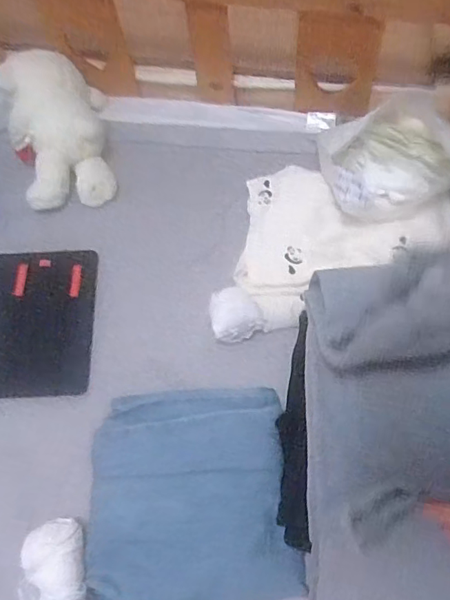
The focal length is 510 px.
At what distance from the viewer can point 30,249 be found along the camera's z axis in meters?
0.882

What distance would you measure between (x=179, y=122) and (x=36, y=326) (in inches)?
17.56

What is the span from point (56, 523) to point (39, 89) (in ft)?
2.186

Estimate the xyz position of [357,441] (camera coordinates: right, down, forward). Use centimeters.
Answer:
(13.9, 14.9, 51.1)

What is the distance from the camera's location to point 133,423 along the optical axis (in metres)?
0.700

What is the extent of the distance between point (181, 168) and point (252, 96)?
0.650ft

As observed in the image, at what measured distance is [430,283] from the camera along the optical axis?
369 millimetres

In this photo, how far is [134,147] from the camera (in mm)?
950

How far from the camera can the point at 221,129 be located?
3.126 feet

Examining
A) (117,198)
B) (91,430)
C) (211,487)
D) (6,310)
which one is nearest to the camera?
(211,487)

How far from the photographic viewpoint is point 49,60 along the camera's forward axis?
0.902 metres

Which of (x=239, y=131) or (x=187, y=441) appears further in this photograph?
(x=239, y=131)

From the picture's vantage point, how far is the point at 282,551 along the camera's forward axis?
0.613 m

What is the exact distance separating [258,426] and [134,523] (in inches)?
7.98

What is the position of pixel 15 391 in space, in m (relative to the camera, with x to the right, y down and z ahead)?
(-0.312, 0.141, 0.783)

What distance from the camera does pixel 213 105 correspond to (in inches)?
38.49

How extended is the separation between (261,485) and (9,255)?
55.4 cm

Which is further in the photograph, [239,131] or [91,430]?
[239,131]

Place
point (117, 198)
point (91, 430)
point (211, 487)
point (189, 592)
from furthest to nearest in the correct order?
point (117, 198) > point (91, 430) > point (211, 487) > point (189, 592)

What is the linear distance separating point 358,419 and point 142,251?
1.590ft

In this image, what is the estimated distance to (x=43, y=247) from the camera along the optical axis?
0.877m

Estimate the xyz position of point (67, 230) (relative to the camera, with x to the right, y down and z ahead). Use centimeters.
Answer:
(-25.9, -11.1, 88.6)

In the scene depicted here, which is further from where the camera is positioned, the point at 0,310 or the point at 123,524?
the point at 0,310
